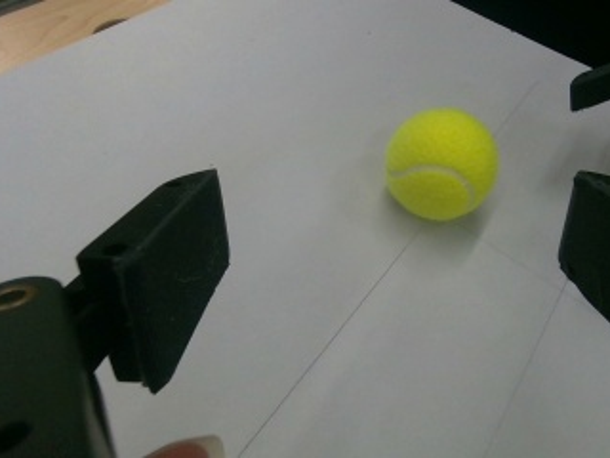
how wide would u say the yellow-green tennis ball at pixel [441, 165] is
a: 6 cm
b: 2 cm
c: 3 cm
Answer: a
How far does the camera sit from the yellow-green tennis ball at pixel [441, 165]?
a: 10 cm
b: 22 cm
Answer: b
